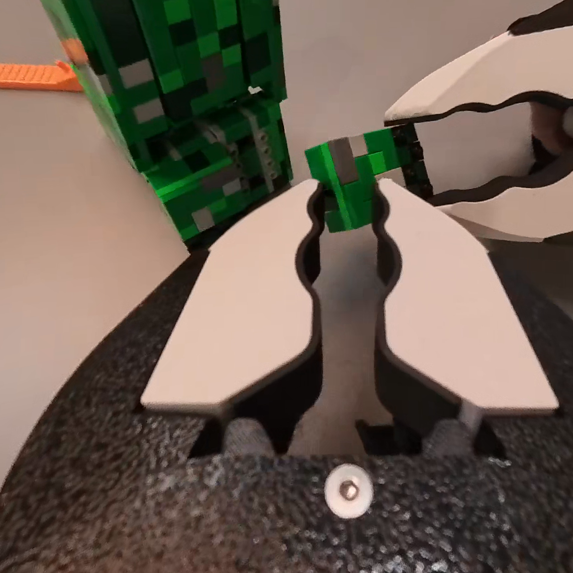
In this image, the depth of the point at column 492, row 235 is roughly 15cm.
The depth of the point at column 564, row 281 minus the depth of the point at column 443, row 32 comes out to -7cm.
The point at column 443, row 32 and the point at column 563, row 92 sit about 18cm from each other.
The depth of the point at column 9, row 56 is 26cm.
